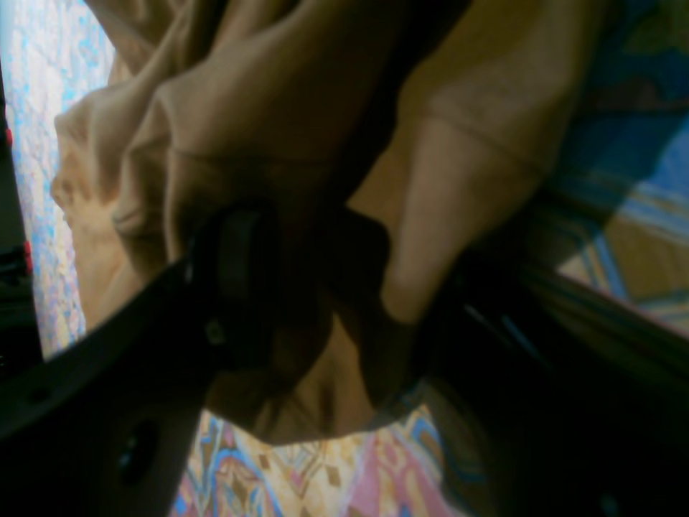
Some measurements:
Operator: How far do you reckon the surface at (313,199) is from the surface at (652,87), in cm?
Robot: Approximately 7.5 centimeters.
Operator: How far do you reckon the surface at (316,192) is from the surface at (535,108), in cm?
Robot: Approximately 5.1 centimeters.
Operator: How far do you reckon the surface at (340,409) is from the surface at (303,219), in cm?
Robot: Approximately 5.2 centimeters.
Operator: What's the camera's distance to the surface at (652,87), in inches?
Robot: It's roughly 3.2 inches from the lens.
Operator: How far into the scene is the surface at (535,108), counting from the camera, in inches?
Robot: About 2.7 inches.
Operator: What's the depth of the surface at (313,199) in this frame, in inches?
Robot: Looks like 3.9 inches.
